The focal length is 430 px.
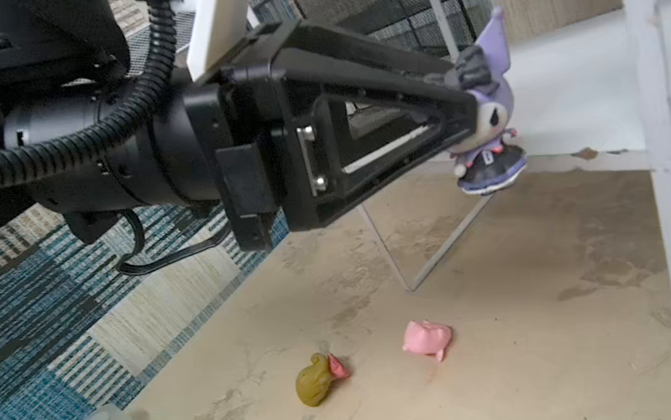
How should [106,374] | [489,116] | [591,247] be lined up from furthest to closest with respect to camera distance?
[106,374]
[591,247]
[489,116]

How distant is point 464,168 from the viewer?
19.7cm

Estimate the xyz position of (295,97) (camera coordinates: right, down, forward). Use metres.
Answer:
(-0.014, -0.037, 0.163)

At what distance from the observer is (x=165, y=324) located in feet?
2.550

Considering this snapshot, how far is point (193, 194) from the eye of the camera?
0.673 feet

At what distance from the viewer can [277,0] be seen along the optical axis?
86.6 cm

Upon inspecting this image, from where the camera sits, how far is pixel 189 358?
665mm

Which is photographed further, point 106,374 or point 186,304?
point 186,304

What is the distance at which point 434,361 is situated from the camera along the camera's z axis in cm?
38.3

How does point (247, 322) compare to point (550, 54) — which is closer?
point (550, 54)

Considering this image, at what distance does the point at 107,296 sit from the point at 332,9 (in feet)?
1.975

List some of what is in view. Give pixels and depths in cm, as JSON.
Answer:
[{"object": "olive-headed doll", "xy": [318, 388], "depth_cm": 41.2}]

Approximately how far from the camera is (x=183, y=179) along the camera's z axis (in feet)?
0.642

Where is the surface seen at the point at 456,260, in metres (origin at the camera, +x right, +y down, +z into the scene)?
(0.142, 0.057, 0.487)

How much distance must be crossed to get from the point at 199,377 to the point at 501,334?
0.431 metres

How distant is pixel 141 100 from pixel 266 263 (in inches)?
24.81

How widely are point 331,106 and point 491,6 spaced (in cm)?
55.7

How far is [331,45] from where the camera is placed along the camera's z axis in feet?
0.659
